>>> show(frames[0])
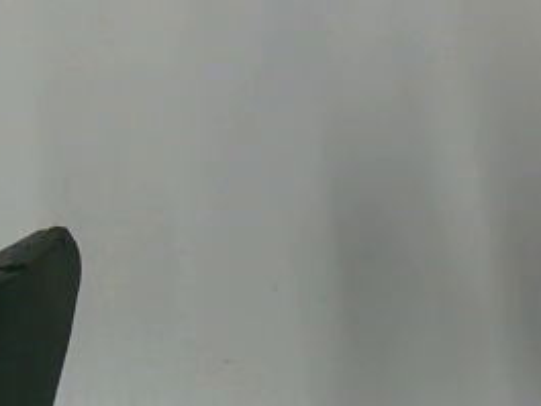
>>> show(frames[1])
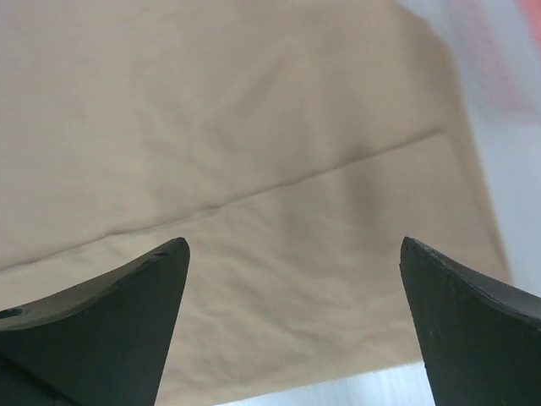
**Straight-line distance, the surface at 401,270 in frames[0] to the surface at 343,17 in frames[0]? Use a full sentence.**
The vector from the surface at 401,270 in frames[0] to the surface at 343,17 in frames[0] has a length of 7.8 centimetres.

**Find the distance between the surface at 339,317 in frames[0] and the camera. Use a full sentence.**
The z-distance from the camera to the surface at 339,317 in frames[0] is 24.2 centimetres.

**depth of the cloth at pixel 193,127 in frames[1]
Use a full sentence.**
Measured from the camera, the cloth at pixel 193,127 in frames[1] is 26.7 centimetres away.

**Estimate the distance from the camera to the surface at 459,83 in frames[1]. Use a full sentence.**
Measured from the camera, the surface at 459,83 in frames[1] is 24.1 centimetres away.

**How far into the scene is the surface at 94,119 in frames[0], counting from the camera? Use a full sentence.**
The camera is separated from the surface at 94,119 in frames[0] by 26.9 centimetres.

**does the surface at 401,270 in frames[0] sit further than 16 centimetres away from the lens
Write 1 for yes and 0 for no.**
1

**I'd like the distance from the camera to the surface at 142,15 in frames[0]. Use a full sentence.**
The surface at 142,15 in frames[0] is at a depth of 27.3 centimetres.

